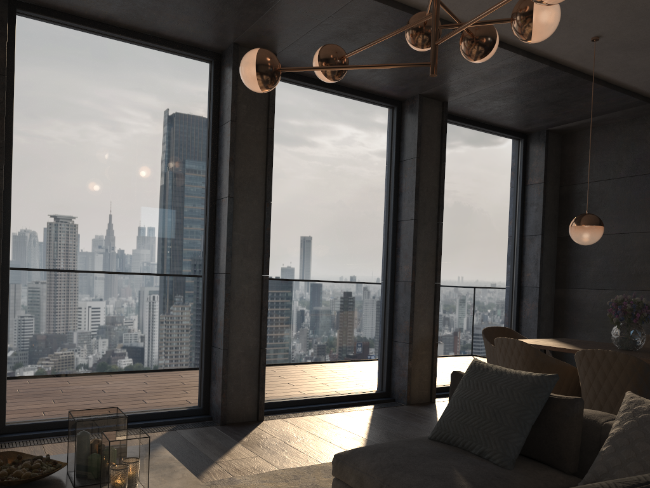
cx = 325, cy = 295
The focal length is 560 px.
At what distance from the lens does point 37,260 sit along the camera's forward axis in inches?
157

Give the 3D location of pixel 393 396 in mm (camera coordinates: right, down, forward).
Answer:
(690, 1008, 5615)

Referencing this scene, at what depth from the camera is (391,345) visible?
5657 millimetres

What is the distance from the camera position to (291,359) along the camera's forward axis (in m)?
5.10

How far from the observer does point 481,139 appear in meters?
6.28

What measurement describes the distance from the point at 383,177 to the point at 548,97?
1719 mm

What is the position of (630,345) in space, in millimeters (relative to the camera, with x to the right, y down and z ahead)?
(2084, 345, 3831)

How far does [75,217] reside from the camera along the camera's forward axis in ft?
13.4

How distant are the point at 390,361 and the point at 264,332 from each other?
62.8 inches

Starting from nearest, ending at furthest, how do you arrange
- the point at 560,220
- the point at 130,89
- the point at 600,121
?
the point at 130,89 < the point at 600,121 < the point at 560,220

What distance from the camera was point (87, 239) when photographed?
4.15 m

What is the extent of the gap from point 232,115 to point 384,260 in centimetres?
210

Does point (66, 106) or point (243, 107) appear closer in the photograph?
point (66, 106)

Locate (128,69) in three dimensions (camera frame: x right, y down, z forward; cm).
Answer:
(-149, -171, 426)

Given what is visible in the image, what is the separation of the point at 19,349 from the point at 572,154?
5959mm

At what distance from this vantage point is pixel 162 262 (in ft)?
14.6

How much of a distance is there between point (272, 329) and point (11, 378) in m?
2.05

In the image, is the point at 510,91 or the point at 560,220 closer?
the point at 510,91

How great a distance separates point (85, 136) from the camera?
4113 millimetres

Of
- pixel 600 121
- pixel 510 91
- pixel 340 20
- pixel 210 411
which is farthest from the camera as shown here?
pixel 600 121

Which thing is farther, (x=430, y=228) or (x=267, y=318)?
(x=430, y=228)

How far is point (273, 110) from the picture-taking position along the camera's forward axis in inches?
180

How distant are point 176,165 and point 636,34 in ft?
11.8
